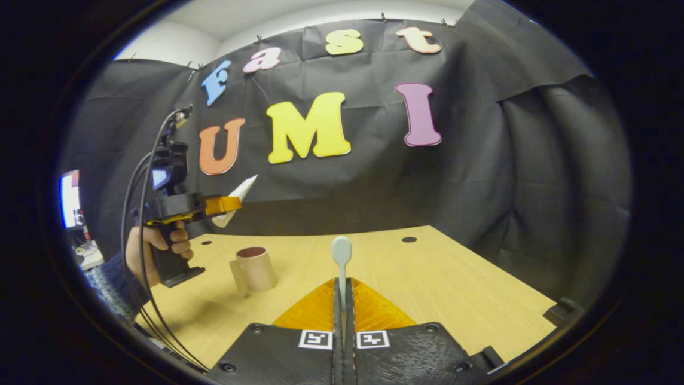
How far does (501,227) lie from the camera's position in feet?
2.032

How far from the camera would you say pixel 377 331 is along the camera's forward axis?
66 millimetres

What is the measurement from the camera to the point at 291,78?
2.477 feet

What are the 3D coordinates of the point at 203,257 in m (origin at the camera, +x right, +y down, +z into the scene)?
(-0.493, 0.258, 0.515)

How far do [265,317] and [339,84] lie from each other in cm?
91.4

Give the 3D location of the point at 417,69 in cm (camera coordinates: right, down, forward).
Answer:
(32.5, -61.7, 63.0)

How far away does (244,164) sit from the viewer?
2.581 ft

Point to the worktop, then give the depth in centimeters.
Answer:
(451, 286), 27.8 centimeters

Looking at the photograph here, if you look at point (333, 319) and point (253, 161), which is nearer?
point (333, 319)

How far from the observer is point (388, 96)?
66.8cm

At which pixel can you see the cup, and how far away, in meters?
(253, 268), 0.309 meters

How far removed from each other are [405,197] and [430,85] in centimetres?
55.2

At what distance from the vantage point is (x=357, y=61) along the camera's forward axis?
0.697 m

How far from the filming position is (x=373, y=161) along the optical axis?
2.305 ft

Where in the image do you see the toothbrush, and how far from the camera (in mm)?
(341, 256), 141 mm

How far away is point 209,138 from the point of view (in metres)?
0.820

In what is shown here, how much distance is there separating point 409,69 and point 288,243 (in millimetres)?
959

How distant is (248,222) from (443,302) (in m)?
0.817

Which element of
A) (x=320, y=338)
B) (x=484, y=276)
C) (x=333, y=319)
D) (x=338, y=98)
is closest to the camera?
(x=320, y=338)

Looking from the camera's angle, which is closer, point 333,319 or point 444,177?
point 333,319
